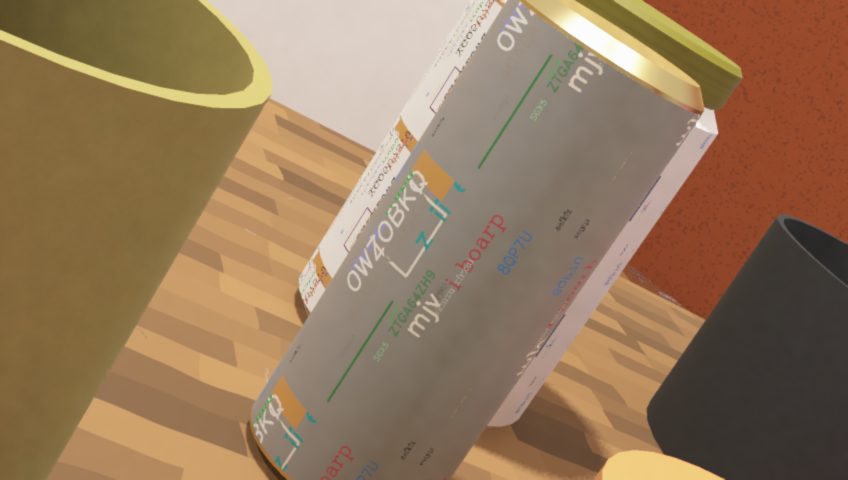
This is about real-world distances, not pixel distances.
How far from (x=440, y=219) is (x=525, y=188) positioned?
21 mm

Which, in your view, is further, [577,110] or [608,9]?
[608,9]

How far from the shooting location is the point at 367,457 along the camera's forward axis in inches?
12.20

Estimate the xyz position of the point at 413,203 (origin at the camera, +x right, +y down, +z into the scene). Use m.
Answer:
(-0.002, -0.008, 0.302)

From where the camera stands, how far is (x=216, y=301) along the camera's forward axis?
393 millimetres

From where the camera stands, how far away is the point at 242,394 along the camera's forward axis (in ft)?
1.15

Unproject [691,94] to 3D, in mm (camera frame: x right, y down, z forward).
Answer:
(60, -33, 293)

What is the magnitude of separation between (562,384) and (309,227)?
0.379 ft

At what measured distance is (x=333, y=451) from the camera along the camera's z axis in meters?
0.31

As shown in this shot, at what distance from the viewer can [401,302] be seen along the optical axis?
30.1 centimetres

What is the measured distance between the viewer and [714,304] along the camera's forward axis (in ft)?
12.42

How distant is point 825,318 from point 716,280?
340.2cm

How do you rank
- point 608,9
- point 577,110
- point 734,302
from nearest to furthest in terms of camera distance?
point 577,110 < point 608,9 < point 734,302

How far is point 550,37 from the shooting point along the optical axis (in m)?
0.28

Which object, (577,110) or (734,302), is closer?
(577,110)

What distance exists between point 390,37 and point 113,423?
1582 millimetres

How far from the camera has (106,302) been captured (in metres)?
0.17

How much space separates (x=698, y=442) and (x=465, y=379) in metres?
0.21

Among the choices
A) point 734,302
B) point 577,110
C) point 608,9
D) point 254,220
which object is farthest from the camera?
point 734,302

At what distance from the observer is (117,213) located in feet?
0.51

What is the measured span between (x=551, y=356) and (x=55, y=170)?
280 mm

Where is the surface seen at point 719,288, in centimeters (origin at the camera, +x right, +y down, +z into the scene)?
(85.8, 14.1, 378.0)

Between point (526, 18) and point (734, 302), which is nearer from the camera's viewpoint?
point (526, 18)
